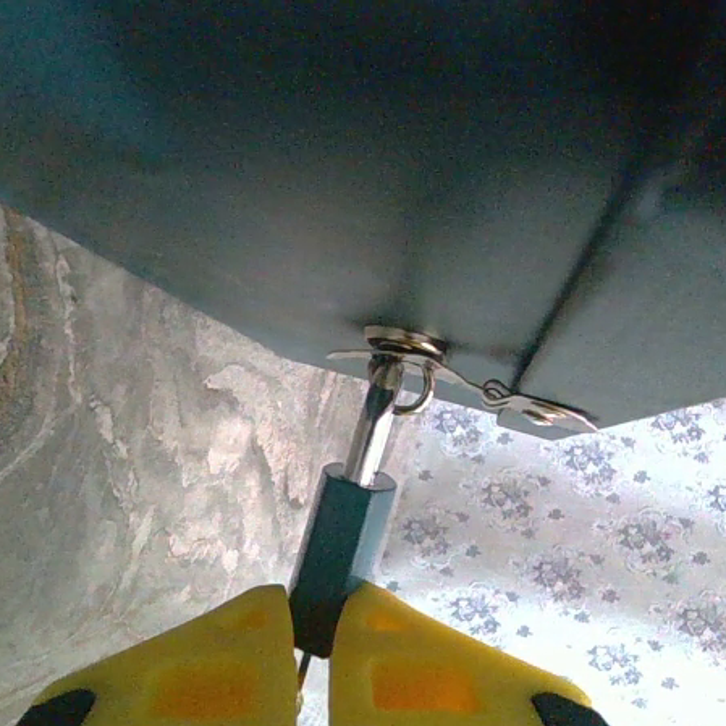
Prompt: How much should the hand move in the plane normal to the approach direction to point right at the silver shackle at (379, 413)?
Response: right by 1.0cm; up by 2.9cm

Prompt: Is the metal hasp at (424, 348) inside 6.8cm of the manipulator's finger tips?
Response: yes

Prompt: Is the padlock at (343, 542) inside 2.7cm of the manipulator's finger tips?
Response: yes

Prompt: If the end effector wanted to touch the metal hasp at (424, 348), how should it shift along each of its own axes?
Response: right by 1.6cm; up by 3.8cm; forward by 1.3cm

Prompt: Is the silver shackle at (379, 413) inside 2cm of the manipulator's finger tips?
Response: no

